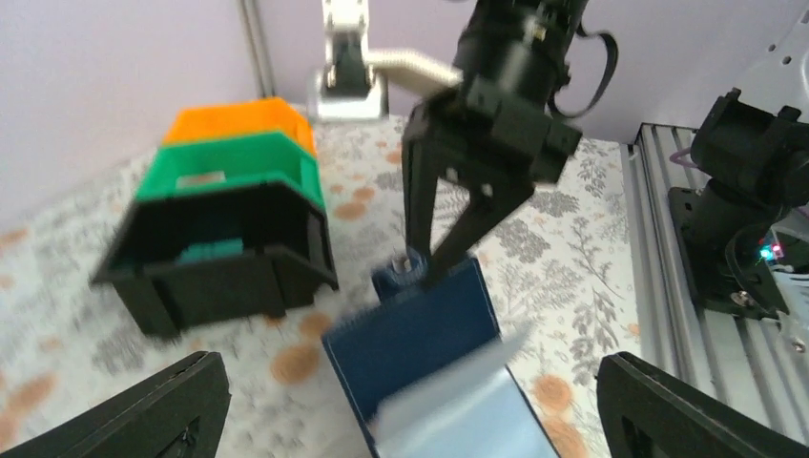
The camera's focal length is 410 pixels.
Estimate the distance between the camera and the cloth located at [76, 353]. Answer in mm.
347 millimeters or so.
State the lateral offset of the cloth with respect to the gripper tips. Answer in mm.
Best guess: 285 millimeters left.
